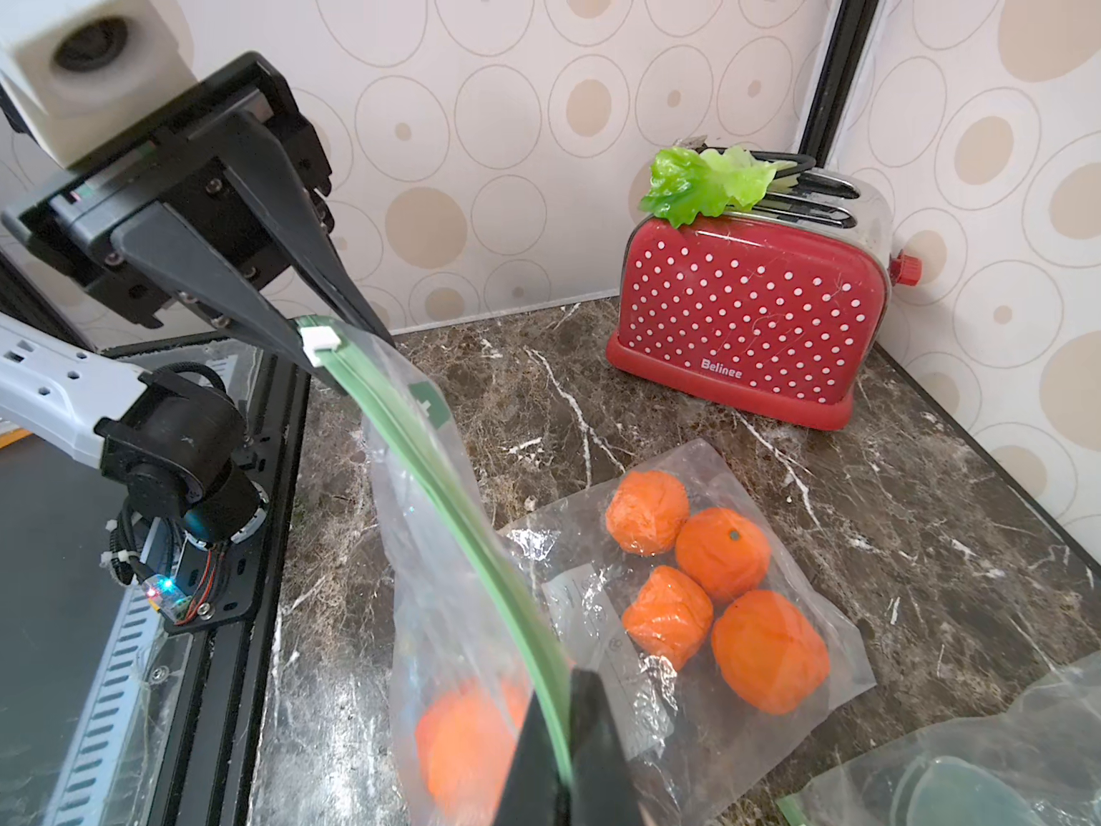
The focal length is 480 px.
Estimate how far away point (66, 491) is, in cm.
49.5
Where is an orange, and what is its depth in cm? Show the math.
Position in the image: (767, 642)
Endpoints: (729, 686), (805, 618)
Size in the image = √((805 − 729)² + (686 − 618)²) = 102 px
Real size ≈ 6.8 cm
Depth = focal length × real size / size in the image = 480 × 6.8 / 102 = 32.0 cm
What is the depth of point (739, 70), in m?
0.604
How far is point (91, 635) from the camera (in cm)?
40.2
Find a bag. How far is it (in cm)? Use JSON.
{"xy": [700, 741], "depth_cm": 34.7}
